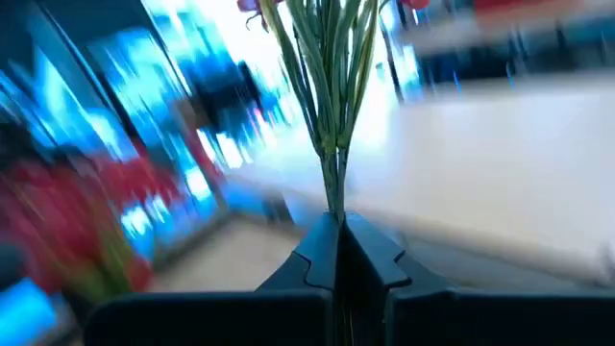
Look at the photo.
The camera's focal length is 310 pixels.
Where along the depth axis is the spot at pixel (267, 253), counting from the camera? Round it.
~64 centimeters.

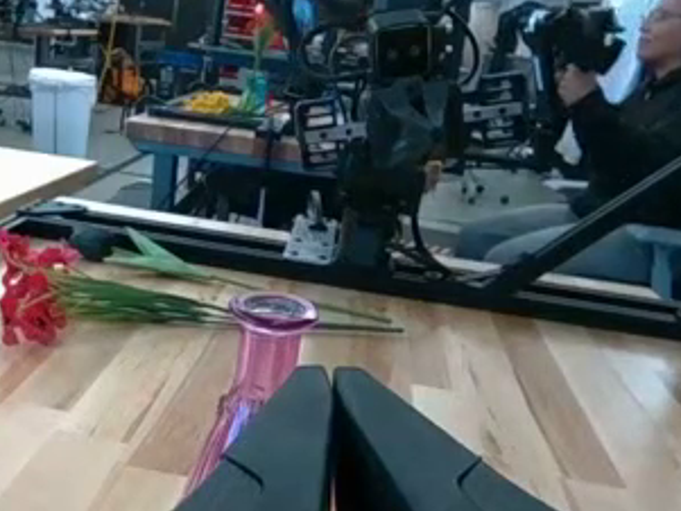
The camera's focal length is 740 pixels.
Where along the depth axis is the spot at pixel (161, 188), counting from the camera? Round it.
~186 centimeters.

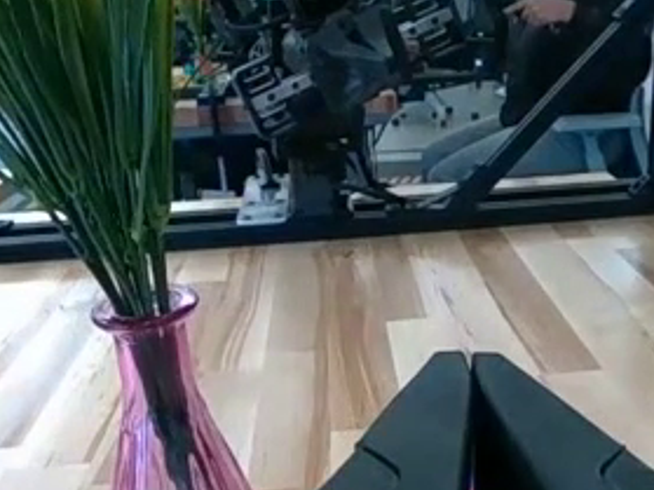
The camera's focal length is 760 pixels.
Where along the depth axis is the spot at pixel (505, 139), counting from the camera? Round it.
~75 centimeters.

